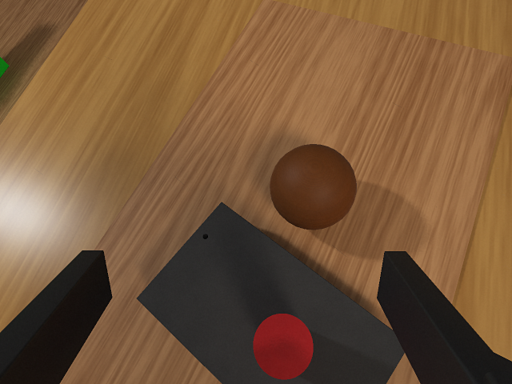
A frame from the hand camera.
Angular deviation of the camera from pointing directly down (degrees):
25°
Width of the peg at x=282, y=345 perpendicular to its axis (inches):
1.1 in
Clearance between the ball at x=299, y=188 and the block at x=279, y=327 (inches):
0.8 in
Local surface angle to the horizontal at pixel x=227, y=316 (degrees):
0°
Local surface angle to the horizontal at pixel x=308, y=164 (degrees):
9°
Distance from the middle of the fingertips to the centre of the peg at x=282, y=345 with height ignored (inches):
1.1 in
